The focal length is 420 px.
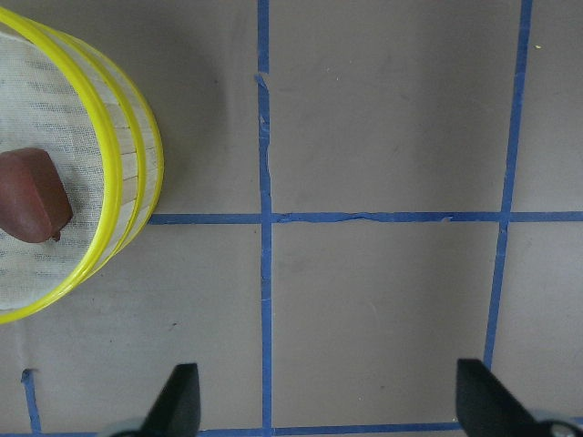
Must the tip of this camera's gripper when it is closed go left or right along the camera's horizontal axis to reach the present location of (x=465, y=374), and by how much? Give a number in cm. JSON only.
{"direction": "right", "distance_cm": 4.4}

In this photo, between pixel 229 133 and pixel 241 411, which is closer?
pixel 229 133

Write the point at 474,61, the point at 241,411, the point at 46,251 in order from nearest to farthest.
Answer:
the point at 46,251
the point at 474,61
the point at 241,411

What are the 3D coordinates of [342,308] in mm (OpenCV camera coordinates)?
(50, 91, 432)

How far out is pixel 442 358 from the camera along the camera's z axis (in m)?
0.450

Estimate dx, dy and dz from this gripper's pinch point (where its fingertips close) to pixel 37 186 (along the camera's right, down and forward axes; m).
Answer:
(-0.180, -0.079, 0.117)

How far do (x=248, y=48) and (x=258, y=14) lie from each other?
0.030 meters

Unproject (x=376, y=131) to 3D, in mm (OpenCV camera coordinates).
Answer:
(77, -81, 394)

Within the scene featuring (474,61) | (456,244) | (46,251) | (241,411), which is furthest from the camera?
(241,411)

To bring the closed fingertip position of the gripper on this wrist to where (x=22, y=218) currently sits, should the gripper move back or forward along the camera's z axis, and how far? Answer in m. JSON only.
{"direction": "forward", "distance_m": 0.117}

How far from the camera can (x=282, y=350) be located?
17.31 inches

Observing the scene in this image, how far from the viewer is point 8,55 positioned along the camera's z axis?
28.4 centimetres

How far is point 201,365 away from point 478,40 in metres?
0.412

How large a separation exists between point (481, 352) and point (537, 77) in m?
0.281

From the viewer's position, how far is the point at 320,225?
41.2 centimetres

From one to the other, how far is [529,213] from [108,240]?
0.383 m

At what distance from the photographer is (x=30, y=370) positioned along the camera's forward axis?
0.432 meters

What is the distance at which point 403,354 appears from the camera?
1.466 feet

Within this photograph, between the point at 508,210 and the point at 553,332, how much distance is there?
0.486 feet

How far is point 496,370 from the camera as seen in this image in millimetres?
456

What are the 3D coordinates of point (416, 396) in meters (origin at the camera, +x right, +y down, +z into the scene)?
(0.134, 0.193, 0.459)

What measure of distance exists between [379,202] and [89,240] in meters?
0.254

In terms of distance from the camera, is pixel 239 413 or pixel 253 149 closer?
pixel 253 149

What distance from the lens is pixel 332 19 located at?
0.371 metres

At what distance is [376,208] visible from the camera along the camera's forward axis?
1.347ft

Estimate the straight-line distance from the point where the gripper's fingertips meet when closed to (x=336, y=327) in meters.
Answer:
0.284

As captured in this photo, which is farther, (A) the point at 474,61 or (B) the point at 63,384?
(B) the point at 63,384
